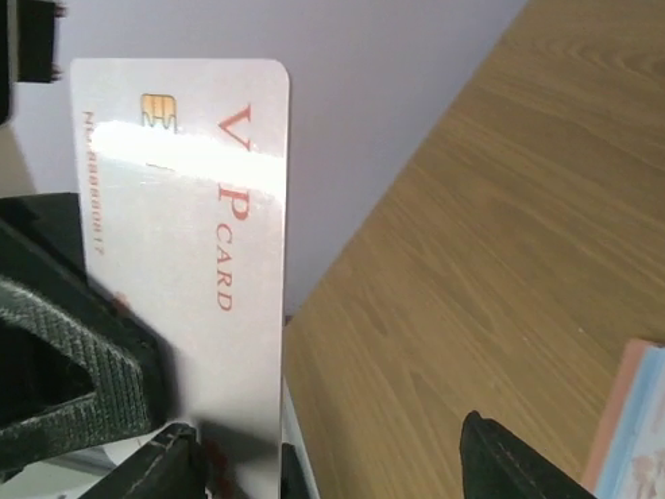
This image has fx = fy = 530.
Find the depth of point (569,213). Its depth is about 36.2 centimetres.
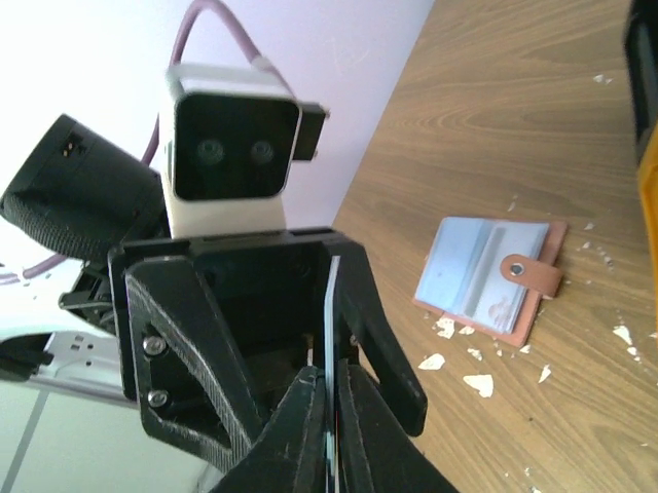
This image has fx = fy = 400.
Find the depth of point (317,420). Its depth is about 6.8 centimetres.
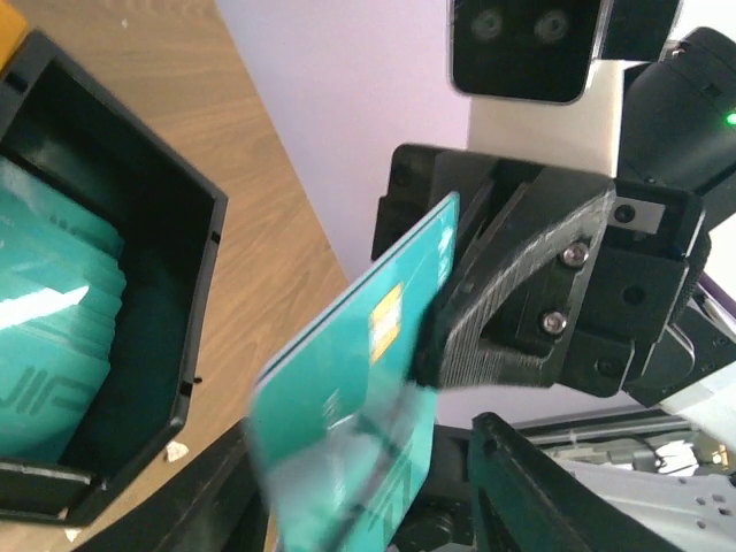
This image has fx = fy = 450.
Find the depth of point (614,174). Its depth is about 14.2 centimetres.
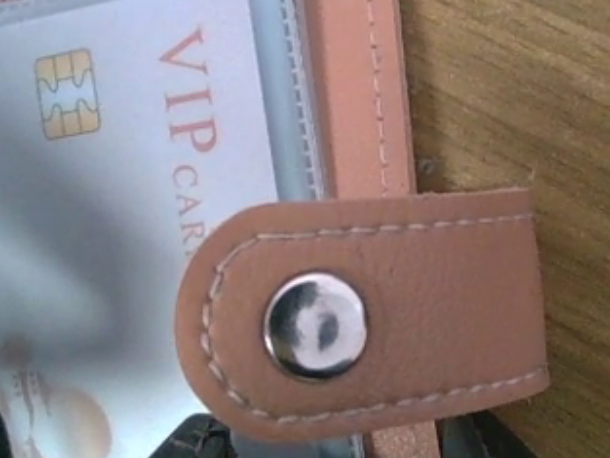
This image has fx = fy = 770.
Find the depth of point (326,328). Its depth is about 6.8 centimetres.
